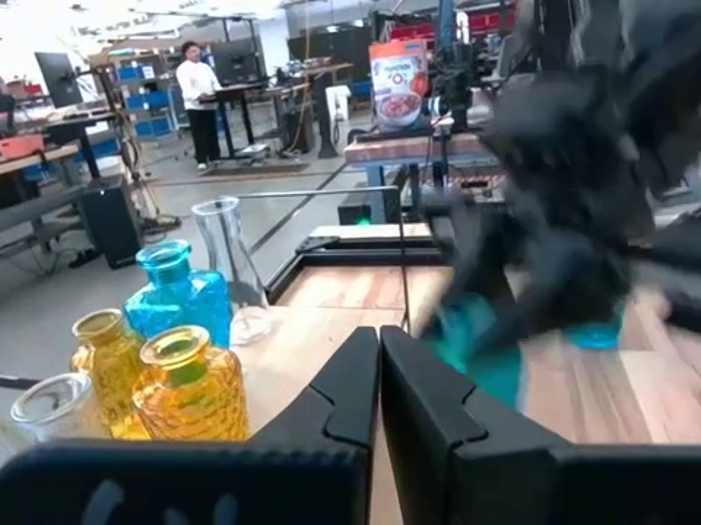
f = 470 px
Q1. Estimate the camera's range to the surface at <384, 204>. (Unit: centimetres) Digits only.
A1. 182.0

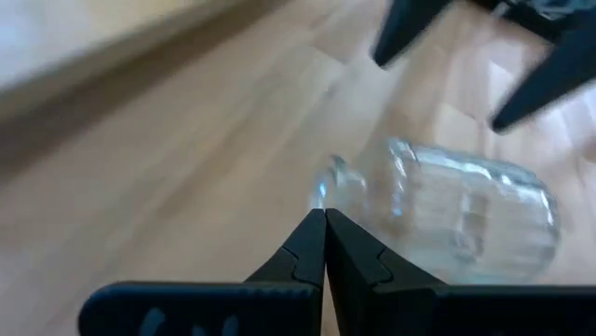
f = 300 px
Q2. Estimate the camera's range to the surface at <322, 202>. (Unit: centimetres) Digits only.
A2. 16.4

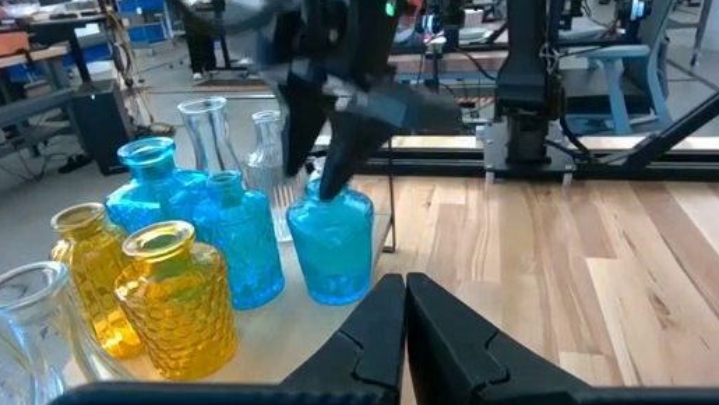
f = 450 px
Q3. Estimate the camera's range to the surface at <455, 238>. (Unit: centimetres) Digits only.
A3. 53.3

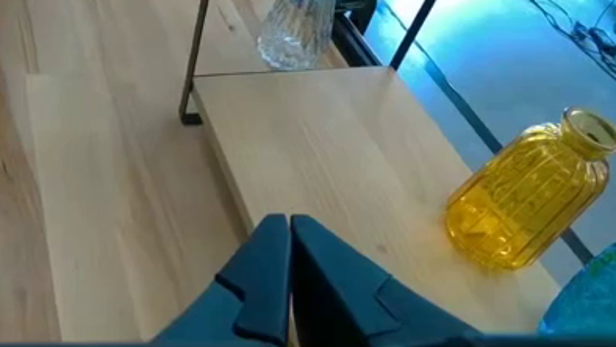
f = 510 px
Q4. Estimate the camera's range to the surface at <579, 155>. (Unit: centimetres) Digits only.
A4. 30.9

